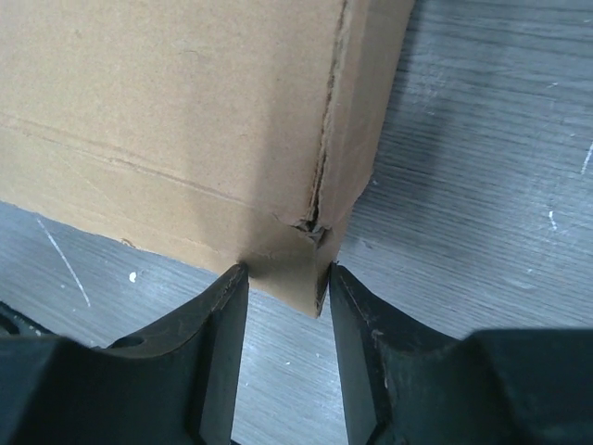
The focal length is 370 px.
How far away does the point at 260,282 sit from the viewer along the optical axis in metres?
0.143

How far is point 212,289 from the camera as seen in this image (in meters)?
0.113

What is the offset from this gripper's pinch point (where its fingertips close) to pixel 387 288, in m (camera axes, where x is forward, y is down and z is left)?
(0.023, 0.012, -0.048)

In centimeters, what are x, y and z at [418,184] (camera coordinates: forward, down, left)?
(14.8, -1.7, -5.2)

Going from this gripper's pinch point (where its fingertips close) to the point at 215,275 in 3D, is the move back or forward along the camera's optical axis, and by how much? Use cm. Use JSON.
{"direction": "forward", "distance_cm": 6.8}

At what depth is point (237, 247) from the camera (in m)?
0.132

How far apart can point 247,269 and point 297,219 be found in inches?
1.52

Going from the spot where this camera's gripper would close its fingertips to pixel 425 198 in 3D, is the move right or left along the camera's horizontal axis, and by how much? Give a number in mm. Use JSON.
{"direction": "right", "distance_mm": 57}

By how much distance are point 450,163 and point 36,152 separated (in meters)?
0.164

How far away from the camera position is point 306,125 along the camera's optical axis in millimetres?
96

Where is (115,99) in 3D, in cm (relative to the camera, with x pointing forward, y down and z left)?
(11.6, -4.1, 5.7)

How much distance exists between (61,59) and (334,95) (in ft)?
0.309

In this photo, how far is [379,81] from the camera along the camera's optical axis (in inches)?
4.48

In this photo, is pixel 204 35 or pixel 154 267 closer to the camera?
pixel 204 35

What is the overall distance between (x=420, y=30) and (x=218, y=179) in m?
0.089

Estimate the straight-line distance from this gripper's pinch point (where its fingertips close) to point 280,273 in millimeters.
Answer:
17

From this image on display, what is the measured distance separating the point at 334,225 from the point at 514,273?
83 millimetres

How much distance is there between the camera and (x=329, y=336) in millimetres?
199

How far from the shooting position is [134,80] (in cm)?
11.1

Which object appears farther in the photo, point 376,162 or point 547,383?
point 376,162

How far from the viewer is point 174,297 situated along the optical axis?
0.242 meters

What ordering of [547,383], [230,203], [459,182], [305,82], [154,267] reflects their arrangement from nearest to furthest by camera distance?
[547,383]
[305,82]
[230,203]
[459,182]
[154,267]

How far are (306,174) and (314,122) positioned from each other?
0.048 feet

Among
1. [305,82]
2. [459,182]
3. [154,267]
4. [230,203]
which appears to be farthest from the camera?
[154,267]

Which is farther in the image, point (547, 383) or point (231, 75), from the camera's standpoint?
point (231, 75)

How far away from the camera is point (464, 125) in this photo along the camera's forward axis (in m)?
0.133

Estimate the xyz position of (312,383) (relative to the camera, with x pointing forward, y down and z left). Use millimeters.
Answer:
(218, 94, -13)
